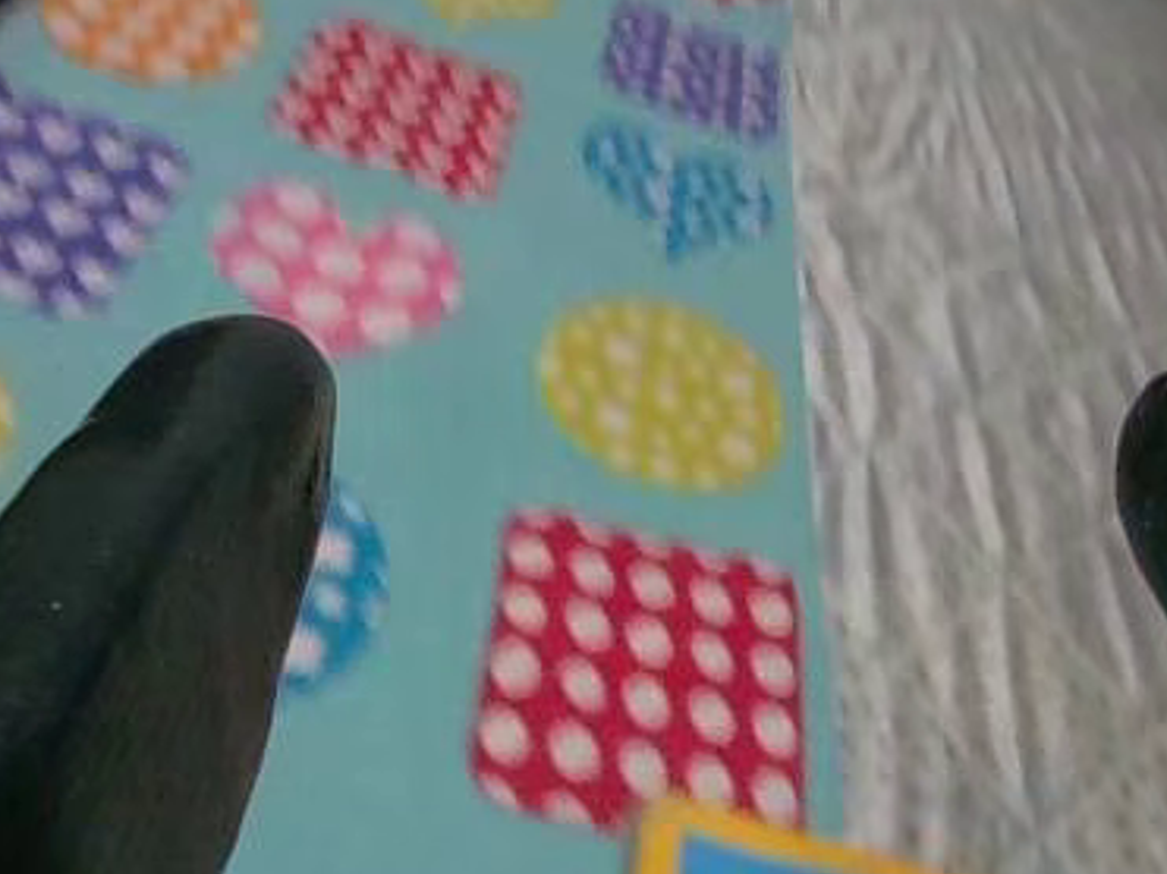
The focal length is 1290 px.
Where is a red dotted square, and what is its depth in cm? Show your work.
Location: (646, 658)
Opposite edges: (486, 657), (800, 707)
Size in the image = √((800 - 486)² + (707 - 657)²) = 318 px
Physical size ≈ 13.4 cm
Depth = focal length · physical size / size in the image = 1290 · 13.4 / 318 = 54.4 cm
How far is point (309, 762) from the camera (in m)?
0.444
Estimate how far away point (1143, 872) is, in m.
0.543
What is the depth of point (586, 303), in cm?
68.5
